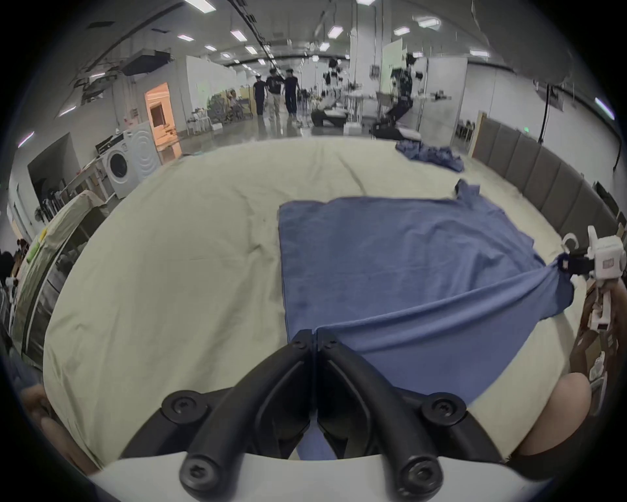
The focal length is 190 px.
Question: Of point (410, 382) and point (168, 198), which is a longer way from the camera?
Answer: point (168, 198)

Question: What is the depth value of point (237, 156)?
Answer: ~24.1 in

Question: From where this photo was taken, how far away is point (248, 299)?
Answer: ~8.3 in

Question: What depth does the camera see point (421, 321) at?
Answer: ~7.0 in

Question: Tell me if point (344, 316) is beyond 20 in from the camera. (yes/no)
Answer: no

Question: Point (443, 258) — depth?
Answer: ~10.1 in

